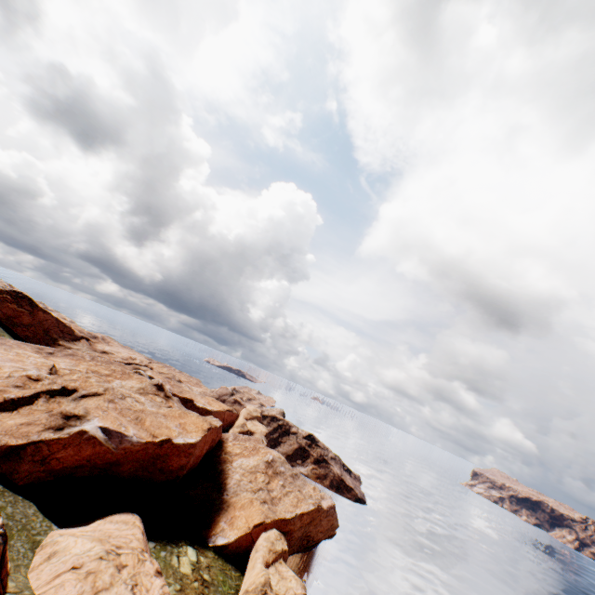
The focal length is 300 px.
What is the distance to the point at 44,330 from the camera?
63469mm

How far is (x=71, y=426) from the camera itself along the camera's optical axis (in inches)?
1224

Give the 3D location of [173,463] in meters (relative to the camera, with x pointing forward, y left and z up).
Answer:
(40.47, 16.88, -22.57)

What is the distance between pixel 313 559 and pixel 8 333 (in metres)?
66.8

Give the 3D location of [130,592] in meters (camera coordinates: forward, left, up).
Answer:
(19.97, 11.20, -19.81)

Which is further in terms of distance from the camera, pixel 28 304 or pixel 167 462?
pixel 28 304

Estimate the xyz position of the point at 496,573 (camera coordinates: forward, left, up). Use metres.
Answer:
(70.88, -47.51, -65.67)

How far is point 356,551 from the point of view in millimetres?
53625

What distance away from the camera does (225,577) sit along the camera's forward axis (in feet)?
109

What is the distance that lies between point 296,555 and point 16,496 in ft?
125

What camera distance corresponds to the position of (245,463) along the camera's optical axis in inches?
2235

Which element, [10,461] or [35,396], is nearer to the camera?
[10,461]

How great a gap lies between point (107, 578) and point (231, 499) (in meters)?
27.1

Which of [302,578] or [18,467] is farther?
[302,578]

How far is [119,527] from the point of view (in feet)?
87.4

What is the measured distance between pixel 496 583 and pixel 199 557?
2820 inches

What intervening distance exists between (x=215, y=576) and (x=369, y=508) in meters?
58.1

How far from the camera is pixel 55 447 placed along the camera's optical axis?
28.3m

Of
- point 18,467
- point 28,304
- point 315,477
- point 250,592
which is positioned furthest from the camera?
point 315,477

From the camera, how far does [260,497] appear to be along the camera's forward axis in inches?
1783

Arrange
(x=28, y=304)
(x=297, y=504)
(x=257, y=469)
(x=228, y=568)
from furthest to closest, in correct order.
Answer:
(x=28, y=304), (x=257, y=469), (x=297, y=504), (x=228, y=568)

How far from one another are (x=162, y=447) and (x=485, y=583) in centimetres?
7483

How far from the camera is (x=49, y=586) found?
19000 mm
